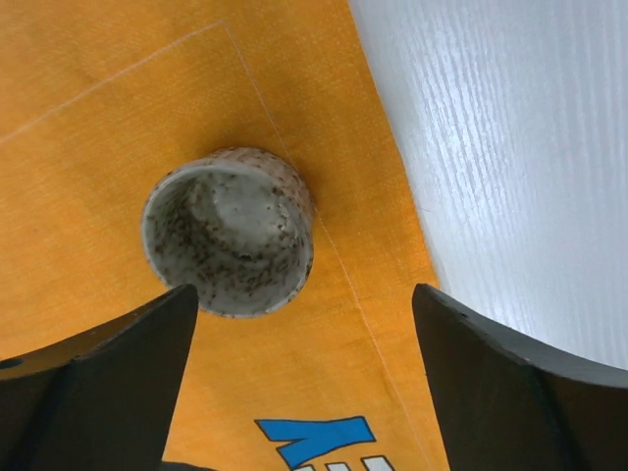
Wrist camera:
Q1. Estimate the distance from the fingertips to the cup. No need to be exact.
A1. 6 centimetres.

